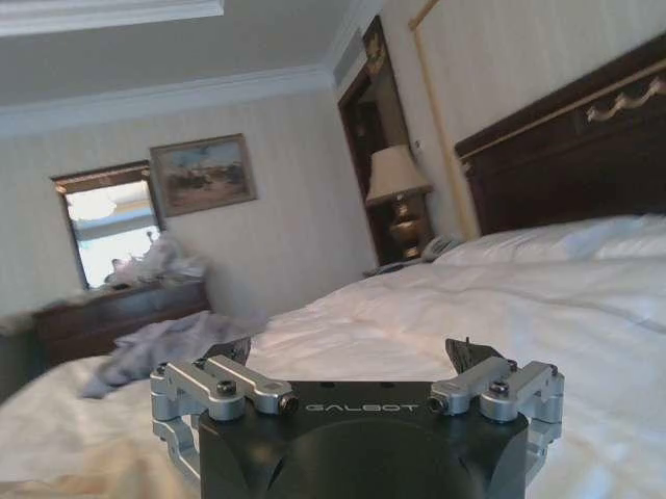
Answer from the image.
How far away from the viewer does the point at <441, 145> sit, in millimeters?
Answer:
~2428 millimeters
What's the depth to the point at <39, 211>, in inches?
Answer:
~127.4 inches
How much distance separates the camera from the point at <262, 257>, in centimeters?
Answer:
~366.9 centimeters
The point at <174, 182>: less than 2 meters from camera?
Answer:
no
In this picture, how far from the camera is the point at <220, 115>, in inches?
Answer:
~142.7 inches
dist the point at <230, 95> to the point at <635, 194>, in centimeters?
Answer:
~322.7 centimeters
